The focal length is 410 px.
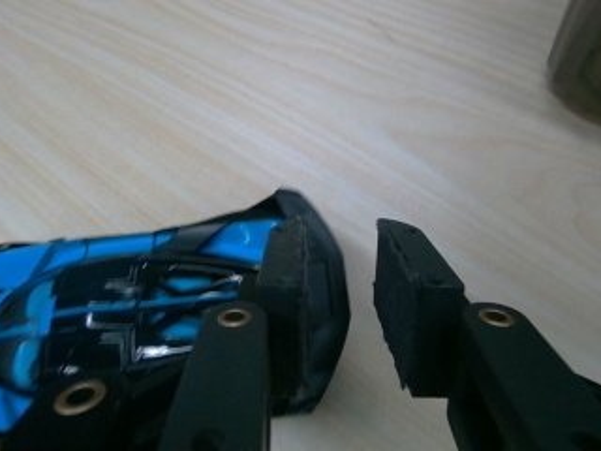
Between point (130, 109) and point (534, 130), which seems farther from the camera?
point (130, 109)

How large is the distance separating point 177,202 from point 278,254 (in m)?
0.109

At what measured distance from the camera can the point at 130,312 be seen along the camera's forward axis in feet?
0.330

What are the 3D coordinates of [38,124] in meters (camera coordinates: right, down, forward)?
(-0.136, -0.052, 0.212)

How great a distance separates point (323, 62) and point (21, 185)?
0.158 meters

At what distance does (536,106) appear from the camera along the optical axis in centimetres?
17.8

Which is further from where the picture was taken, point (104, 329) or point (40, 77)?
point (40, 77)

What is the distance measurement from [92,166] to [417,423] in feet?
0.581

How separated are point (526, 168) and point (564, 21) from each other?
0.213 feet

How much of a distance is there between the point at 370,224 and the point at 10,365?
12.2 centimetres

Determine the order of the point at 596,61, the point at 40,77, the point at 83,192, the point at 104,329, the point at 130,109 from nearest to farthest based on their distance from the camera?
the point at 104,329 → the point at 596,61 → the point at 83,192 → the point at 130,109 → the point at 40,77

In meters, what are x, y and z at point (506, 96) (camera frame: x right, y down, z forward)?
(0.093, -0.058, 0.182)

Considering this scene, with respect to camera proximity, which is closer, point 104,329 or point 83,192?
point 104,329

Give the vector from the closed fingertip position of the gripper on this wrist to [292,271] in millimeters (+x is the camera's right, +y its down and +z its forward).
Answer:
(-12, 2, -35)

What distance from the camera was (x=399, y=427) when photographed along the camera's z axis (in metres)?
0.129

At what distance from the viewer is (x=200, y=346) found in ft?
0.203

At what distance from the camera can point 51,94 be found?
0.727 ft

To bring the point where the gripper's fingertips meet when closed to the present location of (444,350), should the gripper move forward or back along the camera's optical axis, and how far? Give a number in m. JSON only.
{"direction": "back", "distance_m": 0.036}

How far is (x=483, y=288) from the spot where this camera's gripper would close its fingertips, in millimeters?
67

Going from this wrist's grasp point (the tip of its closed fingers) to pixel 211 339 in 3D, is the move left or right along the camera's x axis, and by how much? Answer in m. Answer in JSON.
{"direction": "left", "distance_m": 0.025}

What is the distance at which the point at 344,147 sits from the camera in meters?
0.181

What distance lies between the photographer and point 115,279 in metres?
0.126

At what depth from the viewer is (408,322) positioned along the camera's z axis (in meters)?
0.079

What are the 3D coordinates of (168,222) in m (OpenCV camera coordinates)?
(-0.057, -0.001, 0.176)

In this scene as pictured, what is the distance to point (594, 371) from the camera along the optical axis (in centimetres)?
12.9

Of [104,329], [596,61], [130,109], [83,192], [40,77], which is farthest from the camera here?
[40,77]
